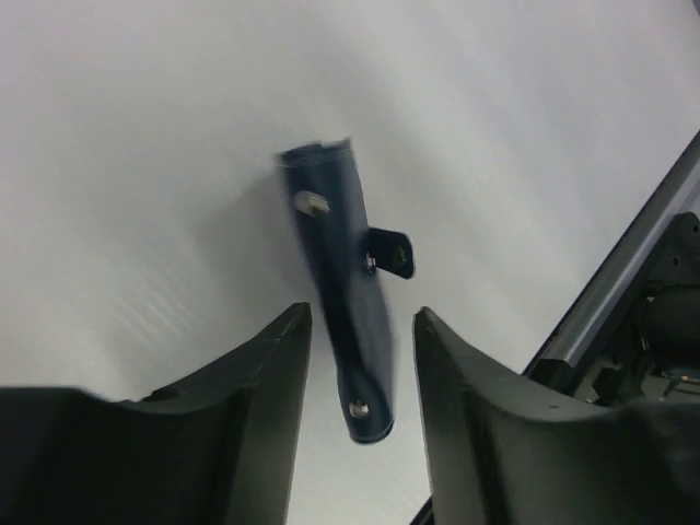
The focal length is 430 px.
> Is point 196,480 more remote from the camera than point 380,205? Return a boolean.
false
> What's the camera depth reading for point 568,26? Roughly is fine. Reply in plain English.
Looking through the camera, point 568,26 is about 12 inches away.
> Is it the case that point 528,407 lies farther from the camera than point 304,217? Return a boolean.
false
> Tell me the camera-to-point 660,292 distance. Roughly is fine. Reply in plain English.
From the viewpoint of this photo, point 660,292 is 12 inches away.
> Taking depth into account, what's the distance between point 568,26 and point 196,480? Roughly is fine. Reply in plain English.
Taking depth into account, point 568,26 and point 196,480 are 14 inches apart.
